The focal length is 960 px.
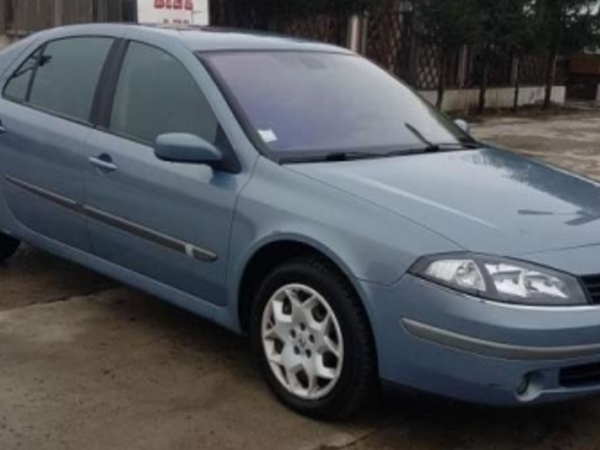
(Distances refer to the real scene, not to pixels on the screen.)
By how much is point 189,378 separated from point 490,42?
1297 centimetres

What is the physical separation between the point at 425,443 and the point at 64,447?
1328mm

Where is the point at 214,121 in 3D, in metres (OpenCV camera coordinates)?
(-0.37, -0.45, 4.17)

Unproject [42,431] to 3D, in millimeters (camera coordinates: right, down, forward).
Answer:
(-953, 765, 3581)

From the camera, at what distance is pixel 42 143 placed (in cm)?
491

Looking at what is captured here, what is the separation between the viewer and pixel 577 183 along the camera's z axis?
4.29 metres

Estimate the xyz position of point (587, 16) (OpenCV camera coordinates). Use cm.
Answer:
(522, -378, 1735)

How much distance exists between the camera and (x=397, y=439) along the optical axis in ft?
12.0

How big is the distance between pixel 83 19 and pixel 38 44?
1039 centimetres

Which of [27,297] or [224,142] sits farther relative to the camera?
[27,297]

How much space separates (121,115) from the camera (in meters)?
4.61

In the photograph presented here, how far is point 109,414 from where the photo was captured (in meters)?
3.75

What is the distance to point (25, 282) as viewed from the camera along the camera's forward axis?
5407 mm

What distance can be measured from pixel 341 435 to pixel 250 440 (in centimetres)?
35

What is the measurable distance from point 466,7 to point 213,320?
39.0 ft

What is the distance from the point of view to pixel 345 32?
50.7 feet

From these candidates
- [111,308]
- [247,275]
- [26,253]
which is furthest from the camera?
[26,253]

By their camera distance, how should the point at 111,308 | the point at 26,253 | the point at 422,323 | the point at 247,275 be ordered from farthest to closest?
the point at 26,253, the point at 111,308, the point at 247,275, the point at 422,323

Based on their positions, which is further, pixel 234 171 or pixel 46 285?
pixel 46 285

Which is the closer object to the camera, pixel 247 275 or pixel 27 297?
pixel 247 275

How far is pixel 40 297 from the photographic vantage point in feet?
17.0

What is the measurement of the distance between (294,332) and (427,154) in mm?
1123

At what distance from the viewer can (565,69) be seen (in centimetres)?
2212
